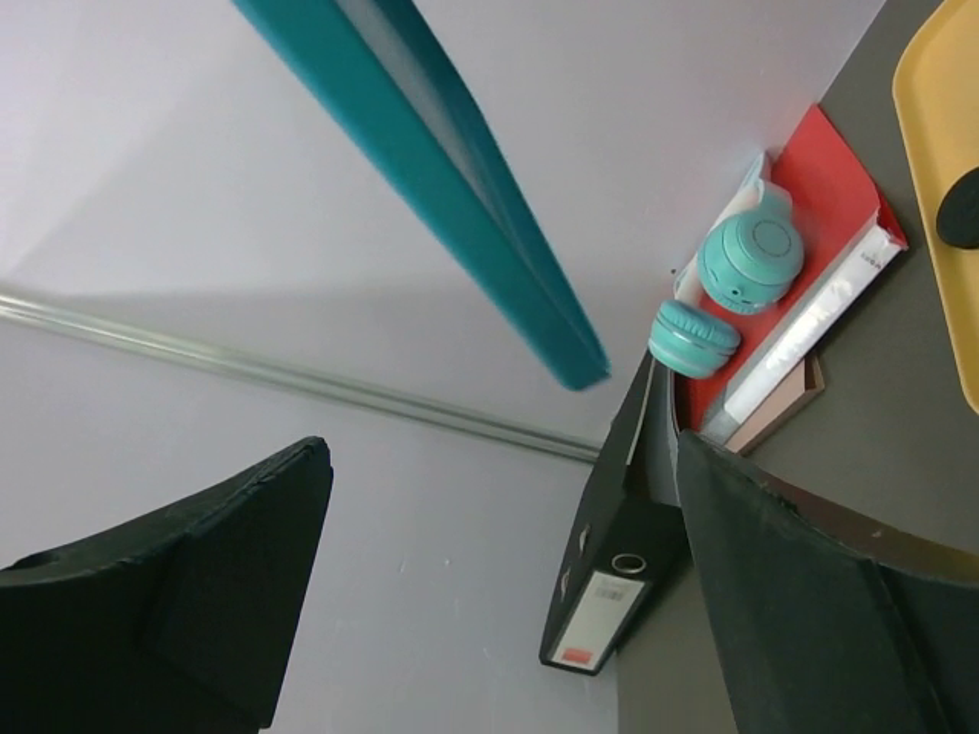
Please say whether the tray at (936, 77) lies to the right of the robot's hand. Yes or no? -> Yes.
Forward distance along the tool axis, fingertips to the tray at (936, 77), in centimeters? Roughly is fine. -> 32
